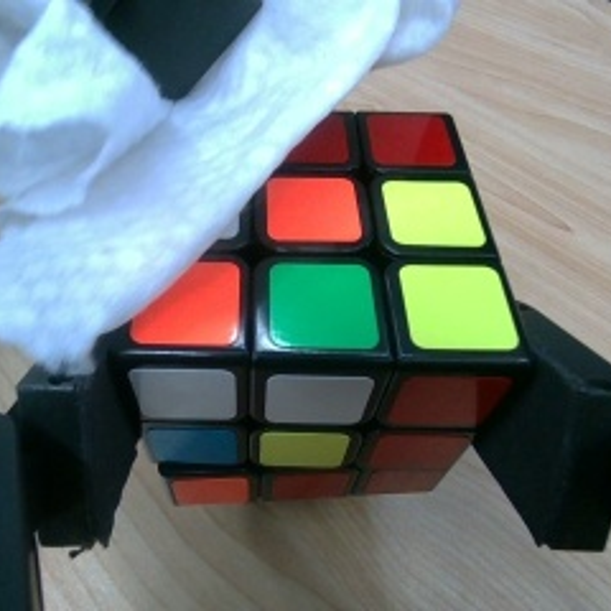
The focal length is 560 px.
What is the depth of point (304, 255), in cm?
7.4
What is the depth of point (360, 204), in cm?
7.9
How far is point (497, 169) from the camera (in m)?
0.227
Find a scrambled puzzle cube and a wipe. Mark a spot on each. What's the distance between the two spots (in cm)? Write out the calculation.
Scrambled puzzle cube: pixel (319, 362), depth ≈ 6.6 cm
Wipe: pixel (110, 222), depth ≈ 7.2 cm
Gap across the image ≈ 3.2 cm
Depth gap = 7.2 - 6.6 = 0.6 cm
Straight-line distance = sqrt(gap across the image^2 + depth gap^2) = sqrt(3.2^2 + 0.6^2) = 3.3 cm
